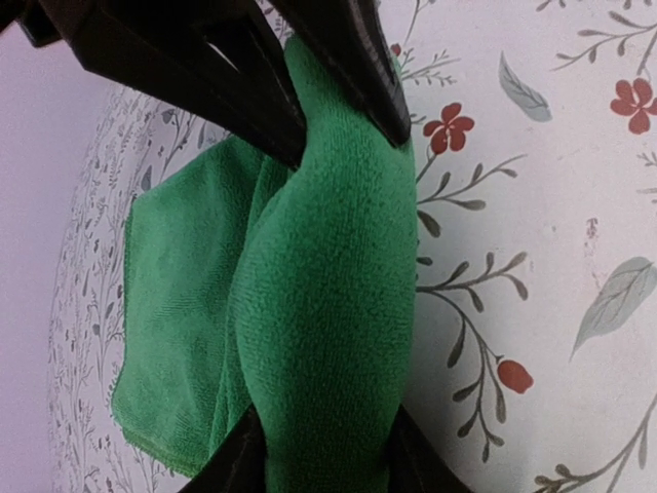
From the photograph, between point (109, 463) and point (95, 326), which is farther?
point (95, 326)

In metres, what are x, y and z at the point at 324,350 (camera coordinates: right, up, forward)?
(0.000, -0.023, 0.071)

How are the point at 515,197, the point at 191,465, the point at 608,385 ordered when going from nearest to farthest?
the point at 608,385 < the point at 515,197 < the point at 191,465

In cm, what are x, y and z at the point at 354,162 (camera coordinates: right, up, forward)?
(0.7, 1.8, 7.8)

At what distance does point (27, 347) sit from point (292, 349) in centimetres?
57.8

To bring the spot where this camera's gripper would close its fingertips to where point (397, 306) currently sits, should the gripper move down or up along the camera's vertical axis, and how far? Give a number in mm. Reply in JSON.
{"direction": "up", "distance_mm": 37}

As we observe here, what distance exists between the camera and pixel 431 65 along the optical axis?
0.379 feet

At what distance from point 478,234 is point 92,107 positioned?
2.164 feet

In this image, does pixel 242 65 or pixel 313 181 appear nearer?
pixel 313 181

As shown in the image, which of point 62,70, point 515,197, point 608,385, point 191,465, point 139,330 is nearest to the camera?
point 608,385

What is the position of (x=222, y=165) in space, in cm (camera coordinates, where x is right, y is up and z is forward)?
(-4.5, 3.3, 14.5)

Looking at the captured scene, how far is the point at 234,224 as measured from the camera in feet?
0.441

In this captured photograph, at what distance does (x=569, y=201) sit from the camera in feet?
0.258

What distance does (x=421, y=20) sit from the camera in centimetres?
12.3

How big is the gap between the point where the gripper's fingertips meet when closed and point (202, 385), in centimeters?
5.8

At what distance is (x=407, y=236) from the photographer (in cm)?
8.4

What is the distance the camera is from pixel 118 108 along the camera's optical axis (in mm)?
411

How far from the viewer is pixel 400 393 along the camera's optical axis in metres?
0.077

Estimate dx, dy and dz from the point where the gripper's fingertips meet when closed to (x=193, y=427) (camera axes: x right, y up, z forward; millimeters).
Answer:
(-54, -23, 28)

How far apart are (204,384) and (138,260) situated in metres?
0.100

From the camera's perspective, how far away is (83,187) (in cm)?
42.8

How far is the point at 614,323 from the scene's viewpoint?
0.213 feet

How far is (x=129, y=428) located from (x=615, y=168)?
0.238 metres

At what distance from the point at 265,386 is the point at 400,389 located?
32 millimetres

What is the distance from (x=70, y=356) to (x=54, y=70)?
482 mm

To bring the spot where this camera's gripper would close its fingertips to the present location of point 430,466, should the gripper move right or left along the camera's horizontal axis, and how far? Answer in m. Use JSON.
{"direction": "right", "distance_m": 0.021}

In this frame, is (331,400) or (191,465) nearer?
(331,400)
